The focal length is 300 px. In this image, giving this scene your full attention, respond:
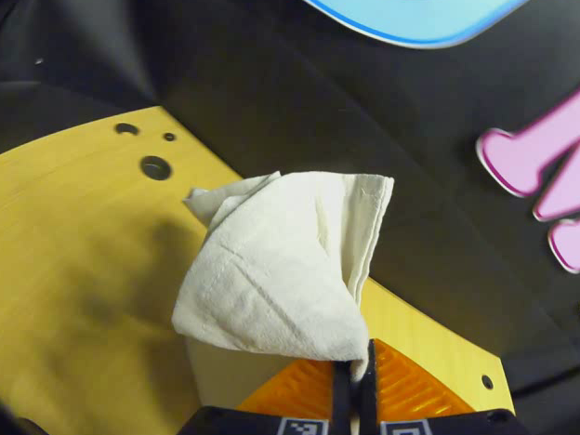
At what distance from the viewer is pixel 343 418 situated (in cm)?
7.0

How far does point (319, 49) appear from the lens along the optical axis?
0.974ft

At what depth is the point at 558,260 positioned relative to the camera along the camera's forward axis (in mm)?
305

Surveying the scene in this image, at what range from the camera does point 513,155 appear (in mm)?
260

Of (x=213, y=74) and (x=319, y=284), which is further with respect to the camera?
(x=213, y=74)

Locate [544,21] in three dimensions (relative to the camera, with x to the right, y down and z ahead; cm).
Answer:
(23.0, -22.4, 14.5)

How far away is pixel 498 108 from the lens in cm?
23.9

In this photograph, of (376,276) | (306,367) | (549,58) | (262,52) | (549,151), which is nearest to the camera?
(306,367)

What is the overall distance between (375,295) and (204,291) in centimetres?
45.9

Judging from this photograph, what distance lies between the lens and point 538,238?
30.3cm

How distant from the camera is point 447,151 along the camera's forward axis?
304 millimetres

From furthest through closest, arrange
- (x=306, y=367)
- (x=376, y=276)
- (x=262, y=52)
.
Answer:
(x=376, y=276), (x=262, y=52), (x=306, y=367)

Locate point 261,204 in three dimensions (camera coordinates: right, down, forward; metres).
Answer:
(-0.015, -0.007, 0.152)

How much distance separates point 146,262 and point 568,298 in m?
0.661

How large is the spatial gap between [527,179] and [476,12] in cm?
23.0

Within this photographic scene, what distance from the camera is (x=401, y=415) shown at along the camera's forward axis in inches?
2.63

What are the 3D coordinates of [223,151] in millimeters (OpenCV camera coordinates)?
(-121, -129, 504)

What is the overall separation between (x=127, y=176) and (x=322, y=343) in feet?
1.221

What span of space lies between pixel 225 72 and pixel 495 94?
14.20 inches

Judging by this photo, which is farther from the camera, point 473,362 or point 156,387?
point 473,362

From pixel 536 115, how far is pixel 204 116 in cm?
48.5

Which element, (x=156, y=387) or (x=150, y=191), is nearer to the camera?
(x=156, y=387)

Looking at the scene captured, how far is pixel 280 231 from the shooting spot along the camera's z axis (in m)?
0.147
